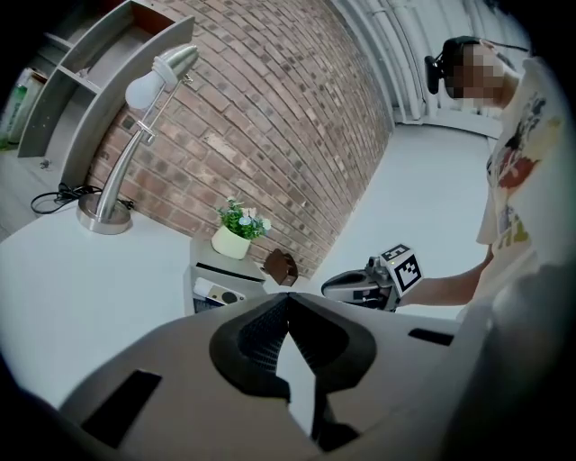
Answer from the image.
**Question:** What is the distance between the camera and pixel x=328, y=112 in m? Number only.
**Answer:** 0.594

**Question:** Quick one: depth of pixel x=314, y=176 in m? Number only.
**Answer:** 0.707

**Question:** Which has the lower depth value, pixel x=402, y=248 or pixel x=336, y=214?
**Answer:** pixel x=402, y=248

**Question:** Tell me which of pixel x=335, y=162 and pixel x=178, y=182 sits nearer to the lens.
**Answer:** pixel x=178, y=182

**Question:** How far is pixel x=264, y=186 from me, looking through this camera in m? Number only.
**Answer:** 0.569

